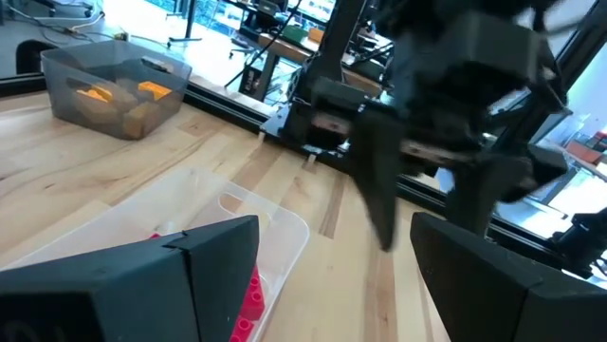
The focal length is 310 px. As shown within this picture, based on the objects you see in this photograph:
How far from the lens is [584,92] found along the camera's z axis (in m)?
3.250

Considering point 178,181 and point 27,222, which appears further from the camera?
point 178,181

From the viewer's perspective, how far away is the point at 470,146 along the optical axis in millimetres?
221

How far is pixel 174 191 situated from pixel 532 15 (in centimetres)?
39.3

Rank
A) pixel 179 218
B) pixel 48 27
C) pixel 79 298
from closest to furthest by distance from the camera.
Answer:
pixel 79 298, pixel 179 218, pixel 48 27

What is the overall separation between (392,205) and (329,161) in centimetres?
42.5

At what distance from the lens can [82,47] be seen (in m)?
0.458

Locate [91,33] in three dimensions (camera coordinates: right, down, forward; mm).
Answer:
(-2246, -1461, 3170)

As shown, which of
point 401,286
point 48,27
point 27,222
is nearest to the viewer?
point 27,222

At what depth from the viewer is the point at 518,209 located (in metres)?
3.409

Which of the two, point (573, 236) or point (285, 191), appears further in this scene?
point (573, 236)

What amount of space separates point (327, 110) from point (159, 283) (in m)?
0.172

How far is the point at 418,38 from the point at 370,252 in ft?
0.921

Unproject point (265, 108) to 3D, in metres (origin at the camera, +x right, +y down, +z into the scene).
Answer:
(-0.098, -0.153, 0.725)

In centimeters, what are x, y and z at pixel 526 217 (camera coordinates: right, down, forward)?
(239.5, 46.9, 330.6)

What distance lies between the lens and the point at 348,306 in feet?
1.097

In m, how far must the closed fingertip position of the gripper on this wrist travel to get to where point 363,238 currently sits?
0.357

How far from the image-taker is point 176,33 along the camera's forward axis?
392.4 centimetres

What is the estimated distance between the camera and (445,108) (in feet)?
0.697

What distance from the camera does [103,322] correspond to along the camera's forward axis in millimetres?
38

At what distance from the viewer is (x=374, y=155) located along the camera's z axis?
20.2 centimetres

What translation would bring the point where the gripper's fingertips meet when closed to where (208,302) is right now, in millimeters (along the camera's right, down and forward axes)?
(-32, 9, -42)

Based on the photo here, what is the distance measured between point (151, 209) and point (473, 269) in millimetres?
352

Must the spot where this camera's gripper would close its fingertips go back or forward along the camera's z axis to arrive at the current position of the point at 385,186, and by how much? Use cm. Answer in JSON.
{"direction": "forward", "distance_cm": 8.5}

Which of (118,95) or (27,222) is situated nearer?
(27,222)

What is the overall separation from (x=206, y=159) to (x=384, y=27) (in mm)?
316

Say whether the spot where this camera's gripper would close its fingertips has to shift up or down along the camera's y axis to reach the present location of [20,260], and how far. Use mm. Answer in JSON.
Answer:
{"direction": "down", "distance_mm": 51}
